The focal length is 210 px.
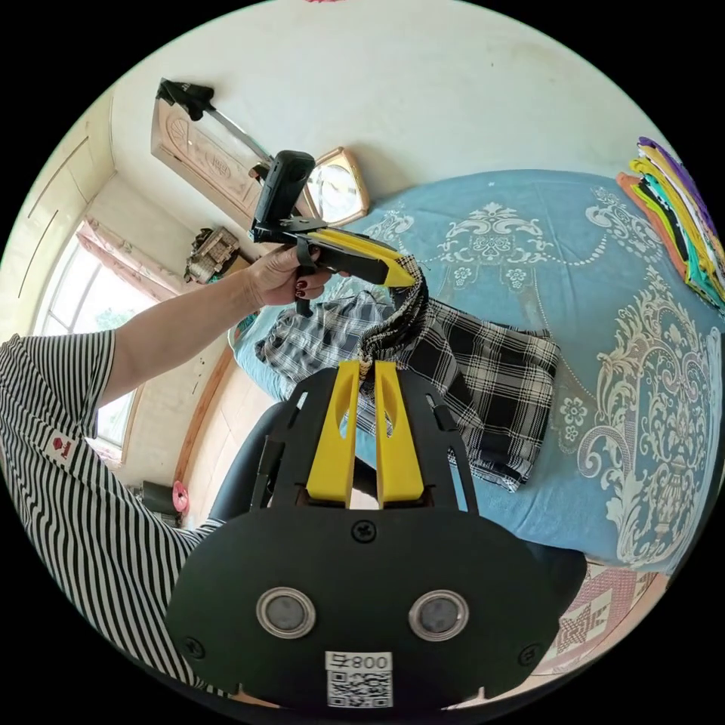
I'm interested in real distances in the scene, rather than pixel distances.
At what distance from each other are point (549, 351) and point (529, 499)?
238mm

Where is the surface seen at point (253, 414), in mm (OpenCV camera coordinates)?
(-1247, 502, 2152)

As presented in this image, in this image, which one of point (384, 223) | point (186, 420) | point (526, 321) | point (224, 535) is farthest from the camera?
point (186, 420)

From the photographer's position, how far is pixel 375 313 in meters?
0.571

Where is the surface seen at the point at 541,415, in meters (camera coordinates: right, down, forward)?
(0.273, 0.070, 0.254)

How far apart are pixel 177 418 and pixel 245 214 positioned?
3414mm

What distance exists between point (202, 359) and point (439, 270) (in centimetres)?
389.8

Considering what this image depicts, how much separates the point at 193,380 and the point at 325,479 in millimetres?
4135

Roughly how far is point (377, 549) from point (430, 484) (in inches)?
1.13

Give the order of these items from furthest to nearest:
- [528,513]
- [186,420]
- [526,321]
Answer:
1. [186,420]
2. [526,321]
3. [528,513]

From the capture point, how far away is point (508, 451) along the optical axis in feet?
0.827

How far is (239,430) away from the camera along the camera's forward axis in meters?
2.251

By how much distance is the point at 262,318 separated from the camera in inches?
43.43

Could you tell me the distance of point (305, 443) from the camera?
0.073m

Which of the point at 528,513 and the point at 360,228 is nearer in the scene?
the point at 528,513

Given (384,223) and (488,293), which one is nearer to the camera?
(488,293)

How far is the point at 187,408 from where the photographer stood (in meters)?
2.936

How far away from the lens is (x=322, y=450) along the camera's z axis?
0.235 ft

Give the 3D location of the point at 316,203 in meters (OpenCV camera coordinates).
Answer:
(-0.328, -1.121, 1.148)

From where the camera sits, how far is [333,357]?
23.52 inches

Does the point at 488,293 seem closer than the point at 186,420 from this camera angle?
Yes

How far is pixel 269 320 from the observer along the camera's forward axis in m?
1.034

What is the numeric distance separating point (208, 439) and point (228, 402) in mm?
823
